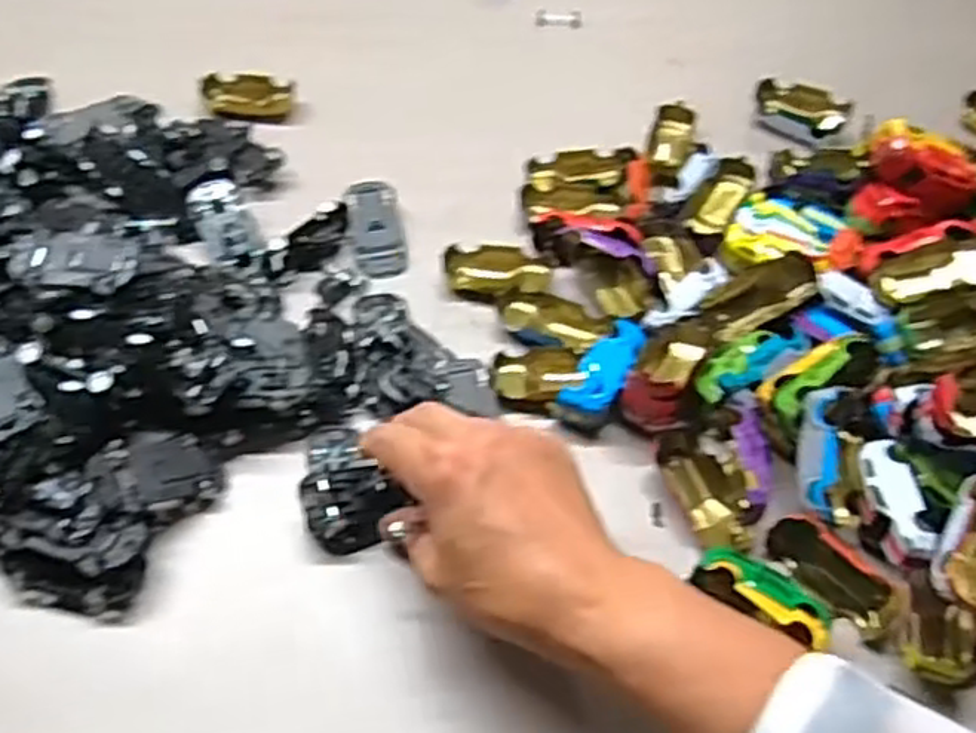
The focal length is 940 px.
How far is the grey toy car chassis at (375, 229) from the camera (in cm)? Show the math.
Opposite edges: (368, 180), (383, 278)
Physical size ≈ 6.0 cm
Size in the image = sqrt((383 - 368)^2 + (278 - 180)^2) = 99 px
Depth = focal length * physical size / size in the image = 940 * 6.0 / 99 = 57.0 cm
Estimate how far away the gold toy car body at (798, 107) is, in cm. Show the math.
Opposite edges: (754, 90), (849, 119)
Physical size ≈ 6.8 cm
Size in the image = sqrt((849 - 754)^2 + (119 - 90)^2) = 99 px
Depth = focal length * physical size / size in the image = 940 * 6.8 / 99 = 64.6 cm
